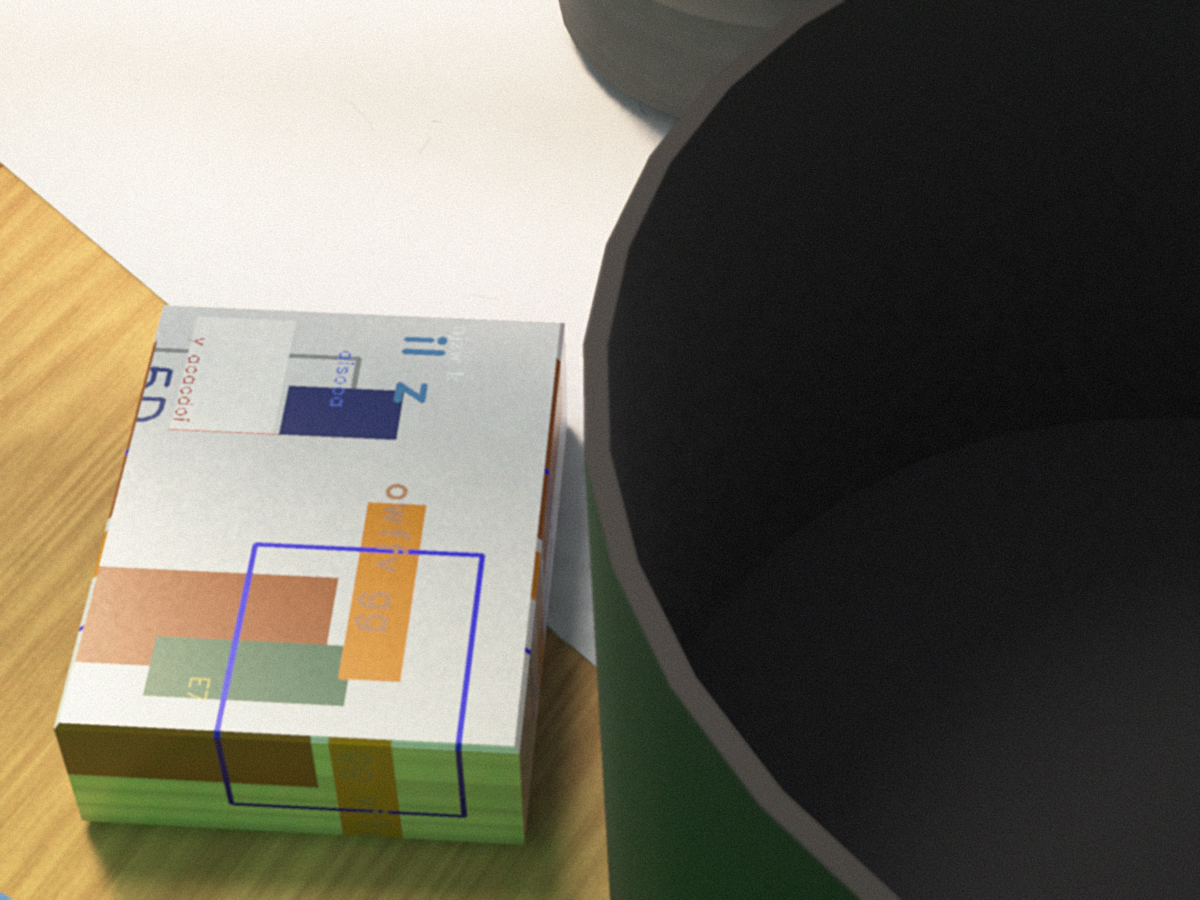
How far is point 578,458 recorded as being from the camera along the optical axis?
0.435 m

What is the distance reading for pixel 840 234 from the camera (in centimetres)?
37.2

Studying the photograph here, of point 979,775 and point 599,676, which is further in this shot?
point 979,775

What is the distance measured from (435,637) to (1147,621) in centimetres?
12.0

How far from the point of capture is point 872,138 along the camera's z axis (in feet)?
1.189

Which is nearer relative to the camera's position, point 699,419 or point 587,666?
point 699,419

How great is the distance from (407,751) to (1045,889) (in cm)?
10.0

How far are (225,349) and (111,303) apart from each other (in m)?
0.055

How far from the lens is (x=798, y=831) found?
24.9 cm

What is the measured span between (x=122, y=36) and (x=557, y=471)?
0.528 ft

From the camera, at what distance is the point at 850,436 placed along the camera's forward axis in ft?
1.349

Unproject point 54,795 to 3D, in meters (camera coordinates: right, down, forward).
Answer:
(-0.087, 0.055, 0.389)

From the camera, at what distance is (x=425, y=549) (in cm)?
38.7

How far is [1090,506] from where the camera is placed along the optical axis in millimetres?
421

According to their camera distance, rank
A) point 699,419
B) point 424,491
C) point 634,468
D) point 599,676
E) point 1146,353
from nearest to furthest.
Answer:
point 599,676 → point 634,468 → point 699,419 → point 424,491 → point 1146,353

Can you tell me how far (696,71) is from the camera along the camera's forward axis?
47.8 centimetres

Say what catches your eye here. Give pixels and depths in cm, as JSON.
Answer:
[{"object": "box", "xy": [325, 578], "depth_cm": 38.3}]

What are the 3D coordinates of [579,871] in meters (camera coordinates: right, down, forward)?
(-0.003, 0.066, 0.380)
